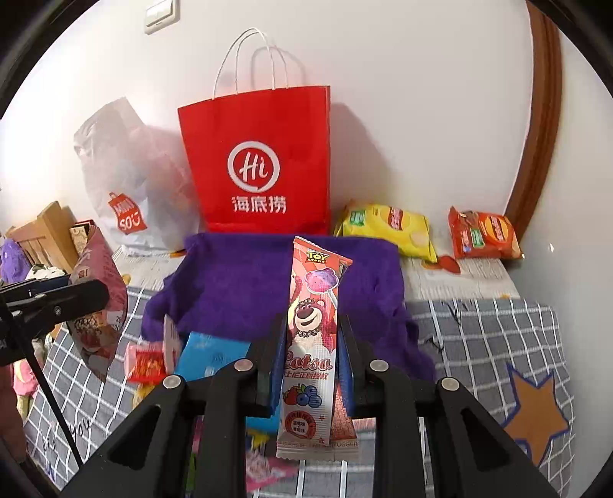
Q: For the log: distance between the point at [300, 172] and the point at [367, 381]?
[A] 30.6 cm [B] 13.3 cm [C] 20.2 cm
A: A
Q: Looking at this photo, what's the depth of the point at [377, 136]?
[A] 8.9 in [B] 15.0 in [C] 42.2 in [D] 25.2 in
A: B
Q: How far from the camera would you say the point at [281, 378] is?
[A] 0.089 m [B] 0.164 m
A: A
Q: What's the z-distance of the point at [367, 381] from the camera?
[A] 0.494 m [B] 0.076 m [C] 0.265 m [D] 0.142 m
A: B
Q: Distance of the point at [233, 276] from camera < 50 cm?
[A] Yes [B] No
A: A
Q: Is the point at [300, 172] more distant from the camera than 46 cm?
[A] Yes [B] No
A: B
